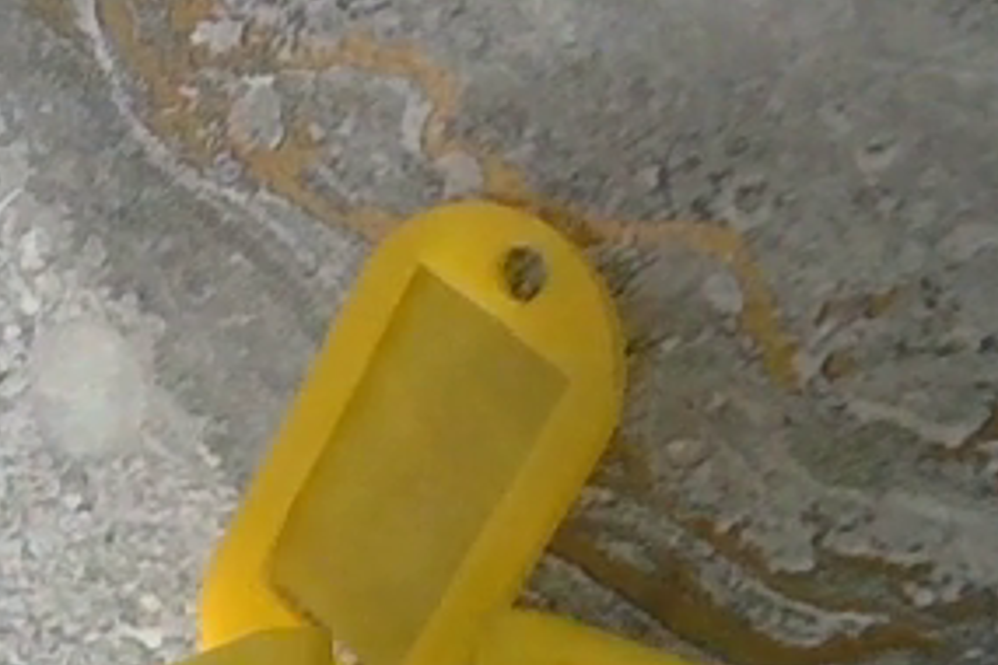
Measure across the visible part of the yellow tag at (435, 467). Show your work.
True size ≈ 2.1 cm
Edges: (300, 395), (553, 530)
Size in the image = √((553 − 300)² + (530 − 395)²) = 287 px
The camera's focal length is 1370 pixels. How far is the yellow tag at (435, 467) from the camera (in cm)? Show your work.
Distance from the camera = focal length × true size ÷ size in the image = 1370 × 2.1 ÷ 287 = 10.0 cm
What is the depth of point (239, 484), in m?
0.110
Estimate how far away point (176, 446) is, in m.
0.112
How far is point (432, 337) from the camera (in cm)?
9.9
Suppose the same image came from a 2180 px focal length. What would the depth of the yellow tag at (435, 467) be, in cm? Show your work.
Distance from the camera = focal length × true size ÷ size in the image = 2180 × 2.1 ÷ 287 = 16.0 cm
